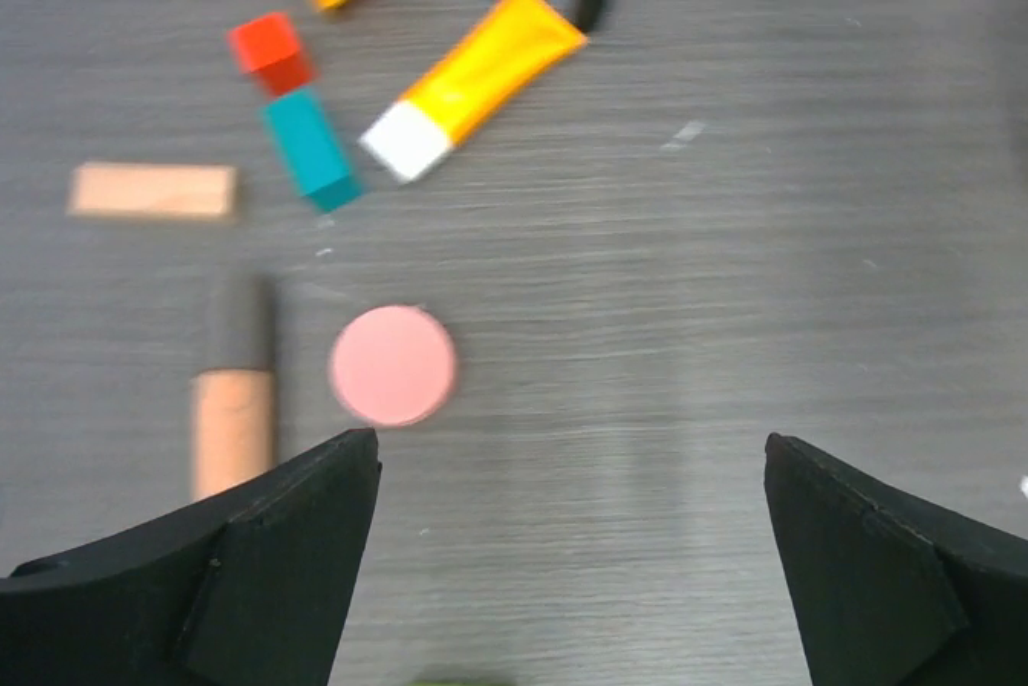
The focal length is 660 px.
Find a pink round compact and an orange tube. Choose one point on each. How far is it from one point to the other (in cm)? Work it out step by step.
Pink round compact: pixel (393, 351), depth ≈ 30.4 cm
Orange tube: pixel (525, 37), depth ≈ 33.2 cm
Difference in the image plane ≈ 16.9 cm
Depth difference = 33.2 - 30.4 = 2.8 cm
Distance = √(difference in the image plane² + depth difference²) = √(16.9² + 2.8²) = 17.1 cm
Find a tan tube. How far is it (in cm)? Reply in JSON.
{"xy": [231, 391], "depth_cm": 28.9}
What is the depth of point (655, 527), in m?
0.311
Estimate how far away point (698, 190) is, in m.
0.334
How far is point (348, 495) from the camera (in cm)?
13.1
